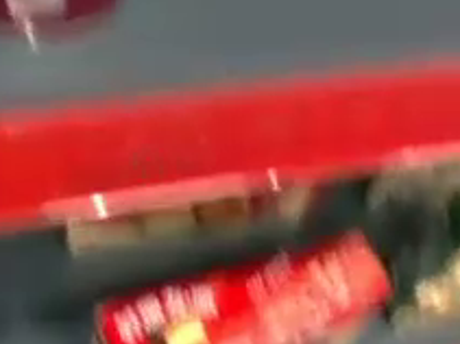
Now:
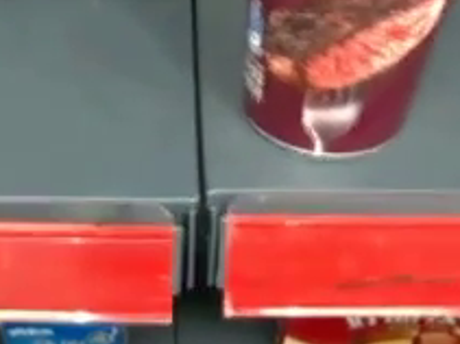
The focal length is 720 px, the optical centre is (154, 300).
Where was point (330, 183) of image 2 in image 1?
[49, 76]
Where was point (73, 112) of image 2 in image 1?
out of view
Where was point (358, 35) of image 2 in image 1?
out of view
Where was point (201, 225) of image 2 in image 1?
out of view
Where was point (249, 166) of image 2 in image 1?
out of view
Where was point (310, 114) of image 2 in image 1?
out of view
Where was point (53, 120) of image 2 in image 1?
out of view
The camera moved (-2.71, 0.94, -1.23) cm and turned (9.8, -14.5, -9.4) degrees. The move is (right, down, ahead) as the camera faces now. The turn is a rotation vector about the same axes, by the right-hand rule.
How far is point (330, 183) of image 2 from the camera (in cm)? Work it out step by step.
In image 1: (49, 76)
Lens distortion: small
Corrected for the turn = (49, 76) rotated by (-9.8, 14.5, 9.4) degrees = (259, 207)
Parallax in x = 259 − 330 = -71 px
Pixels from centre = 259 − 154 = 105 px
Depth = (focal length × move right − pixels from centre × move ahead) / parallax = (720 × (-2.71) − 105 × (-1.23)) / (-71) = (-1951.2 − (-129.15)) / (-71) = -1822.05 / (-71) = 25.7 cm
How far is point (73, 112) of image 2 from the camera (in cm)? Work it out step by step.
In image 1: out of view, so can't triangulate
Estimated depth ≈ 29.7 cm
